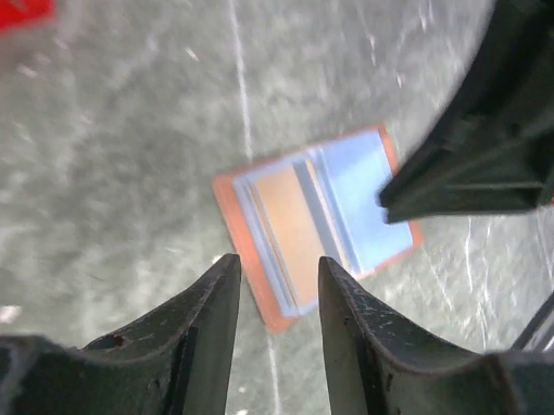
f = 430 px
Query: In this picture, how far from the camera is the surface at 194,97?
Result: 26.6 centimeters
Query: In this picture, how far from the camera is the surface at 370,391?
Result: 7.0 centimeters
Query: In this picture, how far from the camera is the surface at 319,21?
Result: 32.7 centimeters
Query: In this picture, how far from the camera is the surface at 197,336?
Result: 8.3 centimeters
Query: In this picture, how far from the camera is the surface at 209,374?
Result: 9.3 centimeters
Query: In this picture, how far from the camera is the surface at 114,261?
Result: 23.0 centimeters
